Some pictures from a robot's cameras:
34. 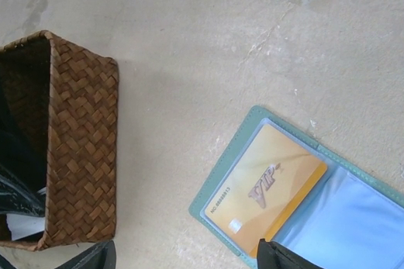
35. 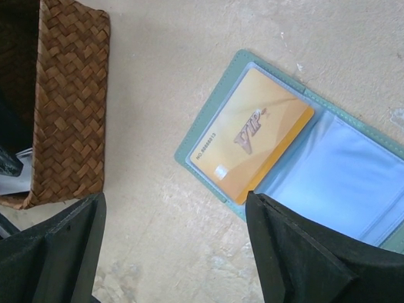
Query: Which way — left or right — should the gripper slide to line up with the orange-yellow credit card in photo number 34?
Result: Right
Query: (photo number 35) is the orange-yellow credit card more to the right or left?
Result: Right
